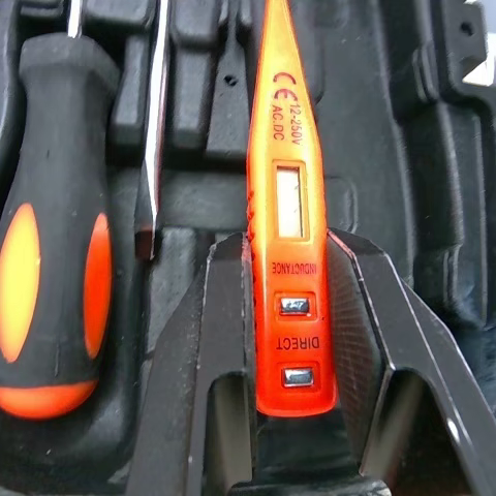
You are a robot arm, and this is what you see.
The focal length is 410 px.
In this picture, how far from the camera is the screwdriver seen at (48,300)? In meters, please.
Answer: 0.083 meters.
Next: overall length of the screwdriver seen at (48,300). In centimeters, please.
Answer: 8.9 centimeters.
